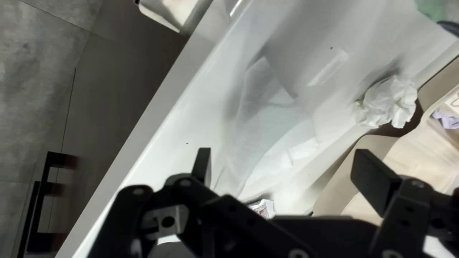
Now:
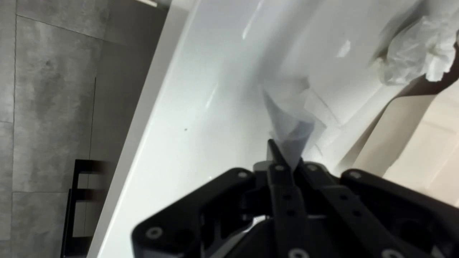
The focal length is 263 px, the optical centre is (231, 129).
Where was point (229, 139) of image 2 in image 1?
[222, 155]
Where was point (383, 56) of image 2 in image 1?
[360, 101]
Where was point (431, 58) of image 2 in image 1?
[397, 108]
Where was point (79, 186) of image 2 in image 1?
[48, 179]
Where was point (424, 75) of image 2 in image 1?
[390, 121]
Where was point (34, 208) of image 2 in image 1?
out of view
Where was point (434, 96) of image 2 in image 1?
[397, 138]
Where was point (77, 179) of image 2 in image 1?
[48, 172]
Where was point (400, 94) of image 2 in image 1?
[369, 132]
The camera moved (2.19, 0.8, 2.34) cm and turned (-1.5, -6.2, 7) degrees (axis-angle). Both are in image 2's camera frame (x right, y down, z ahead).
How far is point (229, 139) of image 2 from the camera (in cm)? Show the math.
In image 1: (222, 155)
Lens distortion: small
Corrected for the turn = (222, 155) rotated by (1.5, 6.2, -7) degrees = (253, 147)
Shift in x = 253 - 229 = 24 px
Pixels from centre = 253 - 231 = 22 px
Depth = (focal length * move right - pixels from centre * move ahead) / shift = (263 * 2.19 - 22 * 2.34) / 24 = (575.97 - 51.48) / 24 = 524.49 / 24 = 21.9 cm
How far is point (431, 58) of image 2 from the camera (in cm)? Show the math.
In image 1: (397, 108)
Lens distortion: small
Corrected for the turn = (397, 108) rotated by (1.5, 6.2, -7) degrees = (436, 76)
Shift in y = 76 - 58 = 18 px
Pixels from centre = 76 - 129 = -53 px
Depth = (focal length * move down - pixels from centre * move ahead) / shift = (263 * 0.8 - (-53) * 2.34) / 18 = (210.4 - (-124.02)) / 18 = 334.42 / 18 = 18.6 cm
